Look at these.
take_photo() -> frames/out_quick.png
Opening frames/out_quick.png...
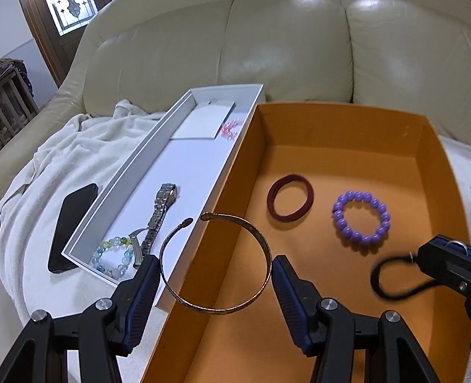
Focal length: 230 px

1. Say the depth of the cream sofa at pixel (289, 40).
From the lens, the cream sofa at pixel (289, 40) is about 335 mm away.
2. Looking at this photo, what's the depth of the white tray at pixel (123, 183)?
The estimated depth of the white tray at pixel (123, 183) from the camera is 264 mm.
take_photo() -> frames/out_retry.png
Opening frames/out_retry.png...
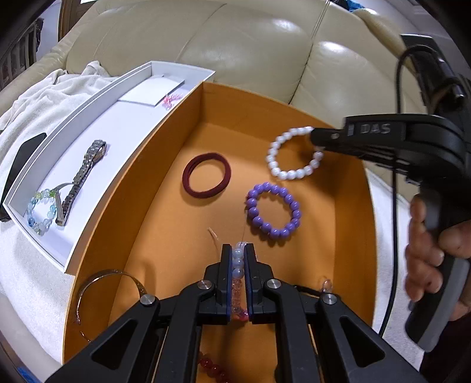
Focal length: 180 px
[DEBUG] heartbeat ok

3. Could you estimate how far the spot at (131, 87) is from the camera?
The photo places the spot at (131, 87) at a depth of 239 mm.
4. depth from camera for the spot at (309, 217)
From the viewpoint of this photo, the spot at (309, 217) is 179 mm away.
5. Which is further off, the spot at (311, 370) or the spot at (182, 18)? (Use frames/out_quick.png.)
Of the pair the spot at (311, 370) and the spot at (182, 18), the one farther out is the spot at (182, 18).
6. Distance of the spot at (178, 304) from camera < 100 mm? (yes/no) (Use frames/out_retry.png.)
yes
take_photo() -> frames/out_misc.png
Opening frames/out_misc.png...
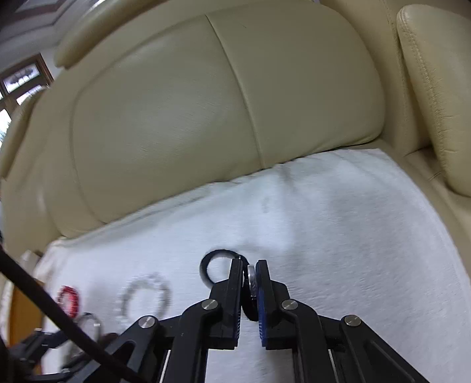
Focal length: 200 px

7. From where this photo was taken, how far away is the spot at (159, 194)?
The distance from the camera to the spot at (159, 194) is 254 mm.
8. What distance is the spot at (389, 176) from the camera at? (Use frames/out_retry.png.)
From where the picture was taken, the spot at (389, 176) is about 303 mm away.
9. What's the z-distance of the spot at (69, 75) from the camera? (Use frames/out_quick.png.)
The depth of the spot at (69, 75) is 644 mm.
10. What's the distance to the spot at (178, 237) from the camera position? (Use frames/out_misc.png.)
The spot at (178, 237) appears at a camera distance of 195 mm.
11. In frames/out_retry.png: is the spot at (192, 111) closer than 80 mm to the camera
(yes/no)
no
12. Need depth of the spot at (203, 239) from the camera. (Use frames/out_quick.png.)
Looking through the camera, the spot at (203, 239) is about 151 mm away.
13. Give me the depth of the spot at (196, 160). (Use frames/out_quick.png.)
The photo places the spot at (196, 160) at a depth of 297 mm.
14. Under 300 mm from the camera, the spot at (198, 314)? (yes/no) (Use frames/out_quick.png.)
yes
